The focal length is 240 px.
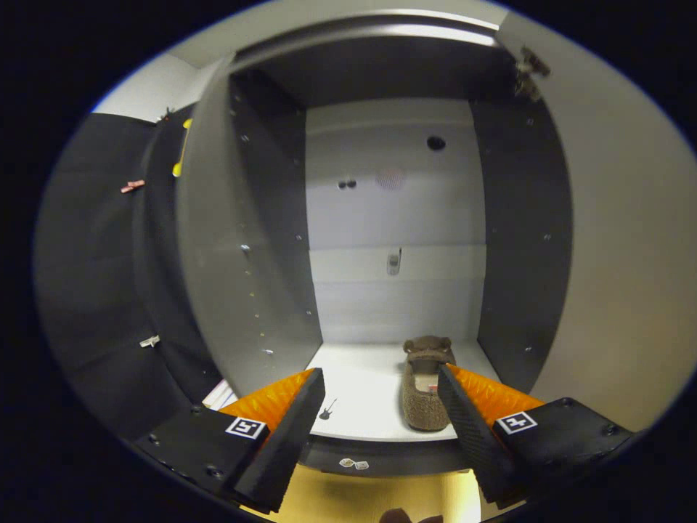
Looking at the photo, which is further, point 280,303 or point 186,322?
point 186,322

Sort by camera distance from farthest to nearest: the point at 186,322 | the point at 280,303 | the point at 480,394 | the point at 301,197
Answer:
the point at 186,322 > the point at 301,197 > the point at 280,303 > the point at 480,394

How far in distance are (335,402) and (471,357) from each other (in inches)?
10.37

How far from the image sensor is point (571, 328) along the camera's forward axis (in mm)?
149

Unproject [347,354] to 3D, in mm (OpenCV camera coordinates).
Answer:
(-7, 207, 434)

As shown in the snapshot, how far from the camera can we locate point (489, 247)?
14.74 inches

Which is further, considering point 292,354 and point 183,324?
point 183,324

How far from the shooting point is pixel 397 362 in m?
0.385

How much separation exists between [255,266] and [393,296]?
0.894ft

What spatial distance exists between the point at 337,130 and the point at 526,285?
455mm

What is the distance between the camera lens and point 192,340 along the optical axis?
2.272 ft

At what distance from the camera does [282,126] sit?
0.333m

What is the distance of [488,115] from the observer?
27.5 cm

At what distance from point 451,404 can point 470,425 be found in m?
0.030

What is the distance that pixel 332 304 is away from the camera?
0.478 metres

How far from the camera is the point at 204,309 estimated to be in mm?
190

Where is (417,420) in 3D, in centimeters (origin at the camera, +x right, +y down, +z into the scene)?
(7.5, 22.3, 21.8)

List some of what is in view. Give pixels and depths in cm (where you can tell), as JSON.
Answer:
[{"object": "open shoe cabinet", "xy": [259, 240], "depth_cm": 29.5}, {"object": "hinge", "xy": [525, 71]}, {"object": "yellowish floor", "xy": [375, 497]}, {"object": "cabinet door", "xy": [637, 276]}, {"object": "light back panel", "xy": [393, 218], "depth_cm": 42.3}]
